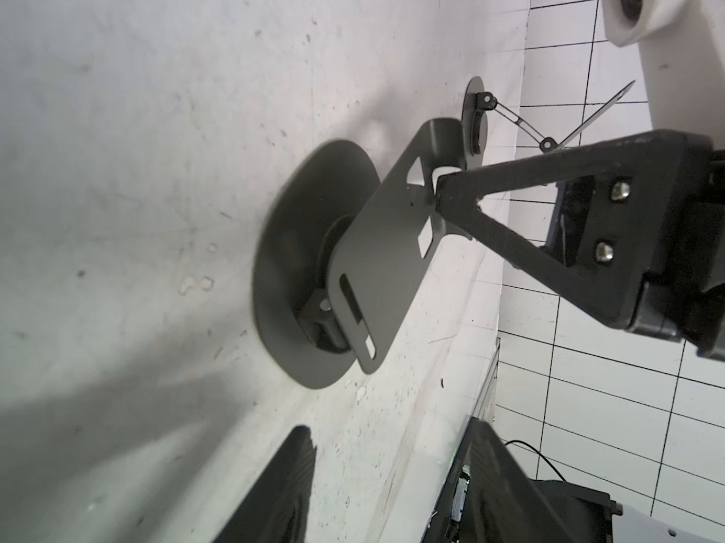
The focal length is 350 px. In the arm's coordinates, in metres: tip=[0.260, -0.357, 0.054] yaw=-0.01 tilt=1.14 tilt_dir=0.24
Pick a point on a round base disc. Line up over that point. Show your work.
Round base disc: at (333, 182)
Spot straight below the gripper: (274, 398)
Offset right in the picture: about 0.032 m
Offset up in the picture: about 0.060 m
Picture right, in the arm's axes = (cos(yaw), sin(yaw)) = (cos(-0.01), sin(-0.01)) = (1.000, -0.010)
Picture up, in the arm's axes = (-sin(yaw), cos(yaw)) = (0.010, 1.000)
Move = offset right * picture right + offset up * picture up = 0.032 * (1.000, -0.010) + 0.060 * (0.010, 1.000) = (0.033, 0.060) m
New position = tip + move = (0.260, -0.357) + (0.033, 0.060) = (0.293, -0.297) m
Length of the move = sqrt(0.033^2 + 0.060^2) = 0.068 m
Lined up before the move (within 0.02 m)? 0.068 >= 0.02, so no
